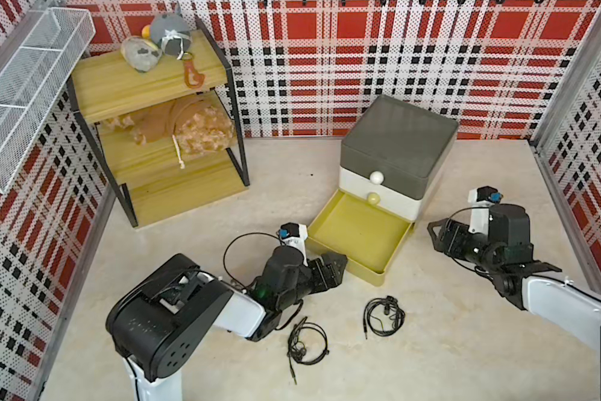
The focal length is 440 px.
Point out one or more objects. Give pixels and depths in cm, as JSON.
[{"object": "wooden three-tier shelf", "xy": [164, 144], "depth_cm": 96.8}, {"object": "orange carabiner clip", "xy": [199, 81], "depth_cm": 86.8}, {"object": "brown plush toy", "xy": [198, 125], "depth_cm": 89.9}]
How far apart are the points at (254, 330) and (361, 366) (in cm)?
26.7
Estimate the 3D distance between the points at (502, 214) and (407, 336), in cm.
33.5
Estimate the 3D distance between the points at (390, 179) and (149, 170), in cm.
51.5
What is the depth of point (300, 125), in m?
1.28
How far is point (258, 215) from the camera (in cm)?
108.5
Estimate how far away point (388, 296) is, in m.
0.94
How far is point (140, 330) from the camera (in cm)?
49.6
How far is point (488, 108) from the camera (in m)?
1.21
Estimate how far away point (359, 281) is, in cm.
97.5
